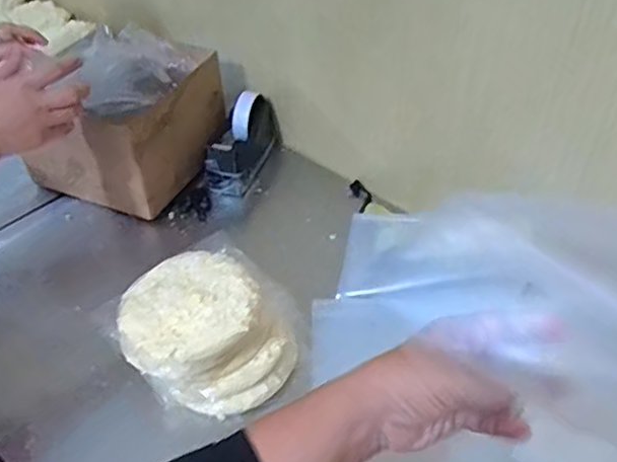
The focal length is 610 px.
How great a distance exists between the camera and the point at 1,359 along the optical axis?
76.0 centimetres

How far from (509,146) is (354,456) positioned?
1.575 ft

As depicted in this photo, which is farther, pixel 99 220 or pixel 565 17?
pixel 99 220

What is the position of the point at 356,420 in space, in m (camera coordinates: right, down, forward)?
(0.029, 0.115, 0.370)

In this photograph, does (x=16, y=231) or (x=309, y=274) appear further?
(x=16, y=231)

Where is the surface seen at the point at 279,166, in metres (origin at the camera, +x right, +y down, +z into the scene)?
(-0.047, -0.105, 1.003)

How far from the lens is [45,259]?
877 mm

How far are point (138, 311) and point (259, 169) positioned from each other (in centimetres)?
39.8

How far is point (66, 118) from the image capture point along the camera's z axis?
677 millimetres

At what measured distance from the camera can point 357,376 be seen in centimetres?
38.8

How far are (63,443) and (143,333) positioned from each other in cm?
33.2

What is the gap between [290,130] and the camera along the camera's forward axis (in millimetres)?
1014

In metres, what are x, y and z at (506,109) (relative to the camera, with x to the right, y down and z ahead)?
(0.233, -0.142, 0.720)

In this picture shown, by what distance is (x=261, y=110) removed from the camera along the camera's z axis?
37.76 inches

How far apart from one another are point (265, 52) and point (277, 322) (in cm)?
49.3

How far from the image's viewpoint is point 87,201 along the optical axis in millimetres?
933

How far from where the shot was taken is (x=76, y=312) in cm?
77.9

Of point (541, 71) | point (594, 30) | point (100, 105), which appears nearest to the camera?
point (594, 30)

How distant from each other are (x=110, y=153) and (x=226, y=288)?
0.907ft

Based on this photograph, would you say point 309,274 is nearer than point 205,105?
Yes

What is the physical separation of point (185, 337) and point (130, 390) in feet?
0.938

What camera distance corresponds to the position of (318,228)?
2.883ft

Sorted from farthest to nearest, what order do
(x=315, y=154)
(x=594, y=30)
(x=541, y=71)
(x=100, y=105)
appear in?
(x=315, y=154) > (x=100, y=105) > (x=541, y=71) > (x=594, y=30)
